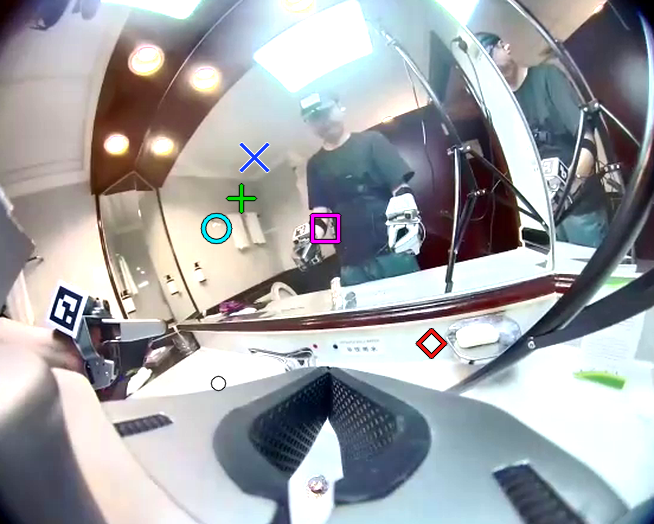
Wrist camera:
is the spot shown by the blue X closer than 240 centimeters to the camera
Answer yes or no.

yes

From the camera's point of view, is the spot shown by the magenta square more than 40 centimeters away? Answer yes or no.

yes

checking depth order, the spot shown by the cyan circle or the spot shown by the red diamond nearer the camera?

the spot shown by the red diamond

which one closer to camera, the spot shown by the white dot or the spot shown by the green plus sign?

the spot shown by the white dot

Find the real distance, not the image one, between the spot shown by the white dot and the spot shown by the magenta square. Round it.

78 centimeters

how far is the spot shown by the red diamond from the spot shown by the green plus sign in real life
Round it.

214 centimeters

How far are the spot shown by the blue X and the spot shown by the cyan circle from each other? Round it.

89 centimeters

